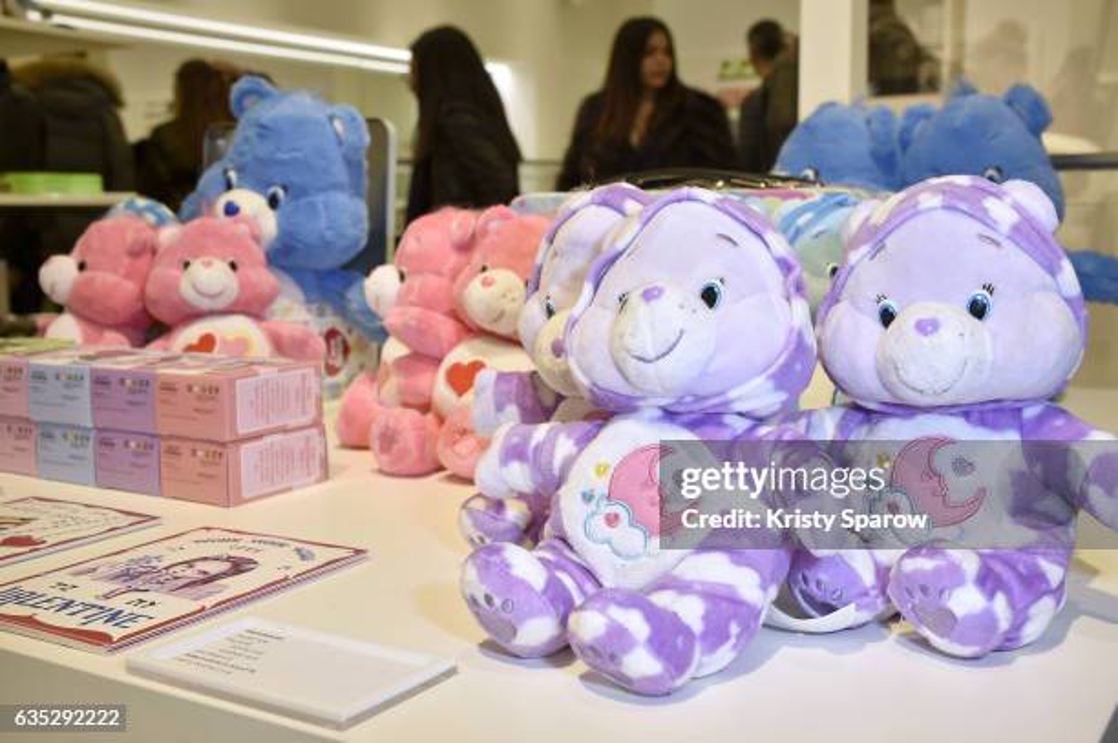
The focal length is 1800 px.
depth separation the purple care bear plush at 656,382 to the blue care bear plush at 298,205	66 cm
farther from lens, the small printed box at 242,466 or the spot at pixel 824,499	the small printed box at 242,466
the white notepad distance from viewpoint	112 cm
the pink care bear plush at 488,324 distance from lens	152 cm
3D dist the blue care bear plush at 298,205 to the purple care bear plush at 656,382	75 cm
the spot at pixel 282,181 range from camera	182 cm
the spot at pixel 274,190 depth estimate	182 cm
